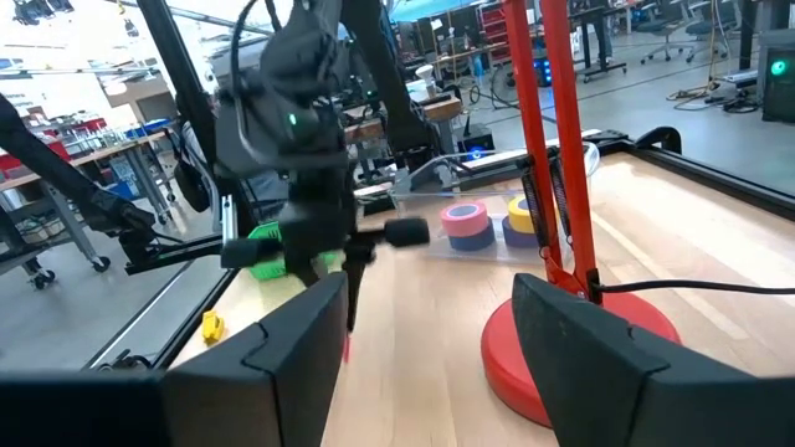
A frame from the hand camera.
jaw tips to the blue tape roll near (476, 242) forward along the gripper's pointing direction	14 inches
the pink tape roll near (465, 217) approach depth from fingertips	14 inches
